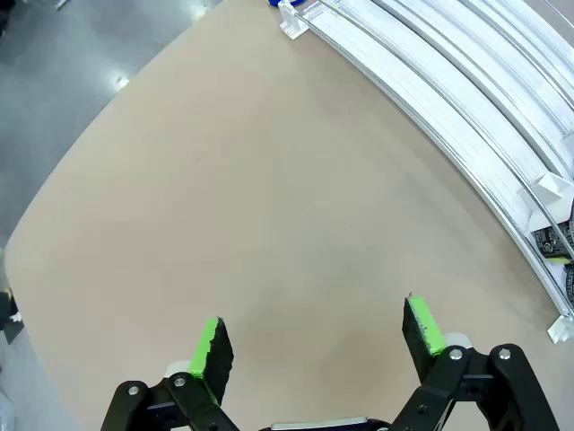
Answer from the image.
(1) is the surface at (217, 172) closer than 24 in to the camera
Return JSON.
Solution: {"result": true}
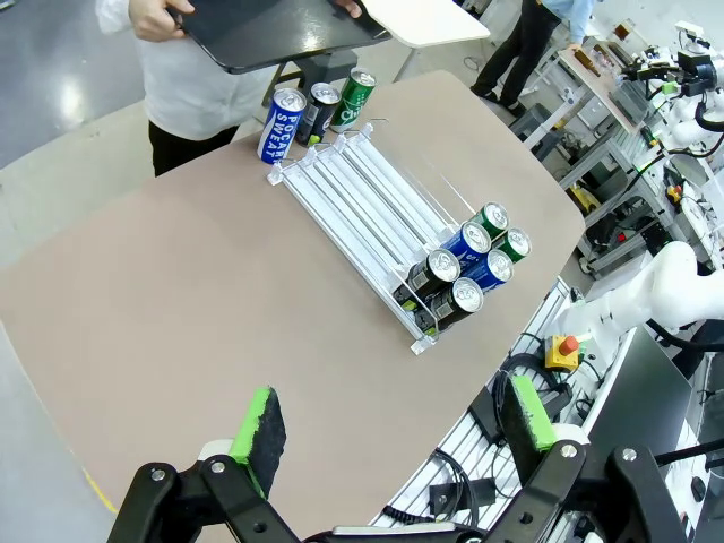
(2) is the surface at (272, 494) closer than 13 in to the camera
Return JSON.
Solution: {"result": false}
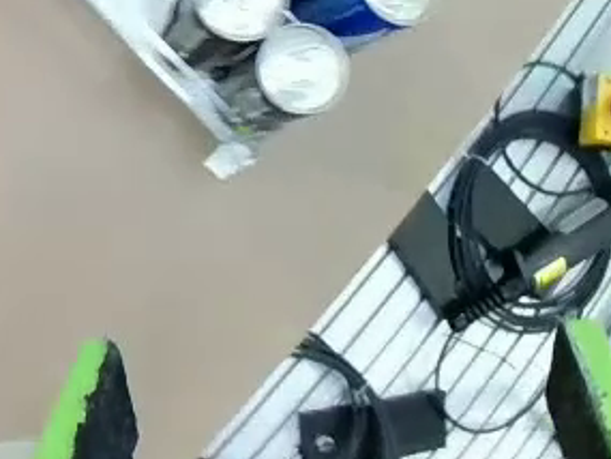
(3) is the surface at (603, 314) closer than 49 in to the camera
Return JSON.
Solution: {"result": true}
